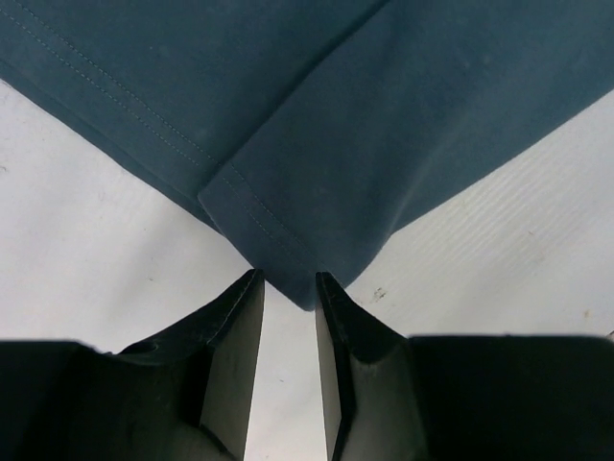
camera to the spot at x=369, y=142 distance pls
about 153 mm

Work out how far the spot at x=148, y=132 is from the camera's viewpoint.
about 154 mm

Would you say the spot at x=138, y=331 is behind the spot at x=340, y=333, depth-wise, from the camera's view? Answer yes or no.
yes

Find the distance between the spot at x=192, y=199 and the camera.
about 169 mm

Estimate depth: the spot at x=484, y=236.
about 189 mm

